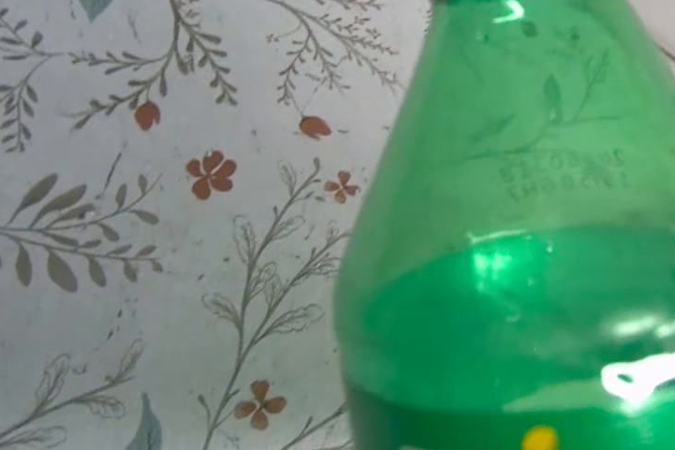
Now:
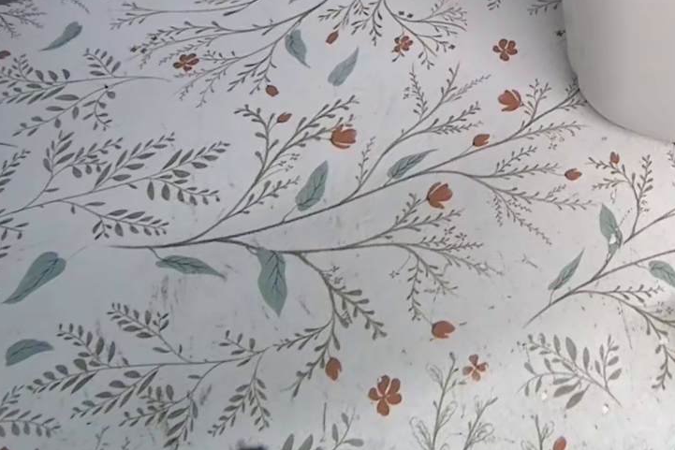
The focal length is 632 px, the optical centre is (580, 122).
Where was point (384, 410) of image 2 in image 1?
[202, 192]
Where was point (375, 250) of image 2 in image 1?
[256, 1]
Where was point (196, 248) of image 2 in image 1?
out of view
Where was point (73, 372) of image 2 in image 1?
out of view
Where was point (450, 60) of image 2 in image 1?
out of view
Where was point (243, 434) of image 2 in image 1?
out of view
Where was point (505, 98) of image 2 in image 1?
out of view
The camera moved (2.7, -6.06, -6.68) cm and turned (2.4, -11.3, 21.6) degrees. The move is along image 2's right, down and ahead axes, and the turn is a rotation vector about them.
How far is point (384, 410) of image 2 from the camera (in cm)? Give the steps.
In image 1: (202, 192)
Lens distortion: small, but non-square pixels can throw off triangulation
Depth by eye ≈ 31.5 cm
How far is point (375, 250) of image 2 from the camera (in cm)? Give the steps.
In image 1: (256, 1)
Lens distortion: small, but non-square pixels can throw off triangulation
Depth by eye ≈ 35.7 cm
